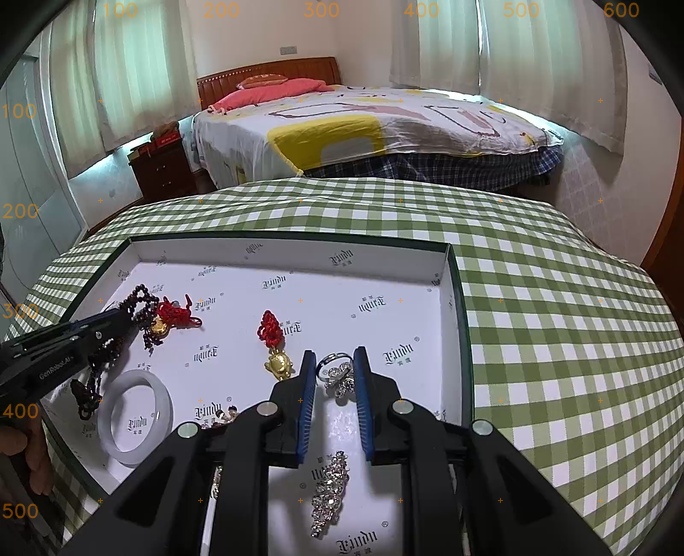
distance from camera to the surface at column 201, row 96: 1.518 m.
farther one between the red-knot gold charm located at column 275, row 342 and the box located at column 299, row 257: The box.
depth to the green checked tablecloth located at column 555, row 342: 0.138 m.
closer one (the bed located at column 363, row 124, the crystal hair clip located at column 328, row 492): The crystal hair clip.
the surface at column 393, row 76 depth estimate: 1.439 m.
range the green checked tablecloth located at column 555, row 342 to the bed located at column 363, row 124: 0.447 m.
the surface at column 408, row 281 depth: 0.188 m.
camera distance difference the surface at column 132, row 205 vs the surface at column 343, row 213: 1.534 m.
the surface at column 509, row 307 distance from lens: 0.165 m.
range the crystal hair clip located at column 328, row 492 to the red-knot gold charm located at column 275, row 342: 0.093 m.
